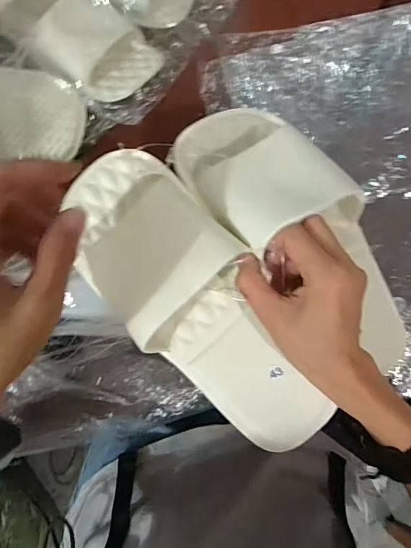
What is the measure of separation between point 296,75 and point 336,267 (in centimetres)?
28.1

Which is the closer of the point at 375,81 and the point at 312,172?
the point at 312,172

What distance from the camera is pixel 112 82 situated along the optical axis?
0.455 meters

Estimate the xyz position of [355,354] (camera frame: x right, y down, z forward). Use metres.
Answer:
(0.108, 0.058, 0.297)

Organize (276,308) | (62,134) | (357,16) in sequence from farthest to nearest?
(357,16), (62,134), (276,308)

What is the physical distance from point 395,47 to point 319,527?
0.532m

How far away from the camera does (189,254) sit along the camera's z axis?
30.1 centimetres

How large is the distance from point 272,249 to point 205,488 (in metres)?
0.338

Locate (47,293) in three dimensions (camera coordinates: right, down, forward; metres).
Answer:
(-0.083, 0.010, 0.217)

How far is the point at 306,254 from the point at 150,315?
0.121m

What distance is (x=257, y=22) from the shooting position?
1.696ft

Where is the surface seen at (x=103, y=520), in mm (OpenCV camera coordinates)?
(-120, 290, 485)

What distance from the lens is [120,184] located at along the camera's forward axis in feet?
1.125

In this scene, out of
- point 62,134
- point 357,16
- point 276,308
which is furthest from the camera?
point 357,16

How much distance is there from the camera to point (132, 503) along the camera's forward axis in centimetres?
48.0

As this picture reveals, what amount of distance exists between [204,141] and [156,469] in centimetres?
40.0

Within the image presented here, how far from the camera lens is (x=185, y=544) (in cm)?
42.1

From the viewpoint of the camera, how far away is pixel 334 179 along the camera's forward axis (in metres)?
0.321

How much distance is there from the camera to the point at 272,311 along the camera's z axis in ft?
0.958

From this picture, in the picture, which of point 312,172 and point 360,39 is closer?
point 312,172

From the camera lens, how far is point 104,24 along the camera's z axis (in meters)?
0.453

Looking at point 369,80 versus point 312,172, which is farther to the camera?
point 369,80

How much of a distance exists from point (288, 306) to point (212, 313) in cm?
7.5
